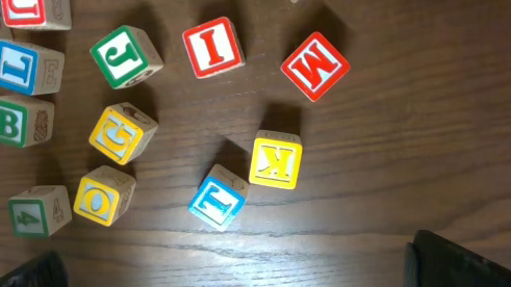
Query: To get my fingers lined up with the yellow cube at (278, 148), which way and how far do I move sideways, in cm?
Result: 3.1 cm right
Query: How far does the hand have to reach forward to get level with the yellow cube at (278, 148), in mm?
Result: 120 mm
